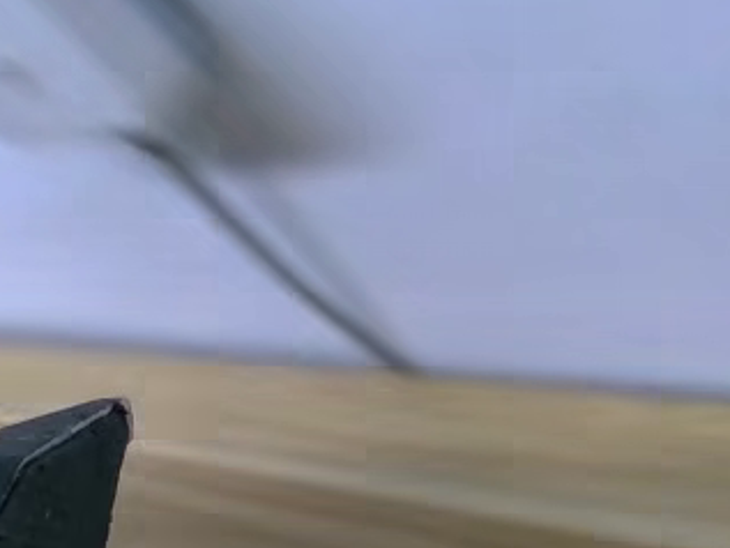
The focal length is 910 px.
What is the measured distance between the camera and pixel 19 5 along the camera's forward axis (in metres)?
0.209

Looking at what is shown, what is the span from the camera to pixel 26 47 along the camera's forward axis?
22.0 cm

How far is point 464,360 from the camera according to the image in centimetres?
37.6

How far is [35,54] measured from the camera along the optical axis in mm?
222

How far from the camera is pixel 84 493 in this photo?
0.088 metres

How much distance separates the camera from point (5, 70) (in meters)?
0.232

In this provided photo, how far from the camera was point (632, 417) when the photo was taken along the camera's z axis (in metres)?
0.333

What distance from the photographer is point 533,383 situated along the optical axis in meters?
0.368
